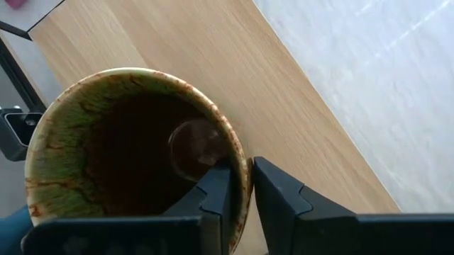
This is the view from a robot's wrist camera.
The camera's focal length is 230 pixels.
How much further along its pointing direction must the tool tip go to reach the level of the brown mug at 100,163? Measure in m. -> 0.01
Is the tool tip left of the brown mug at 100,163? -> No
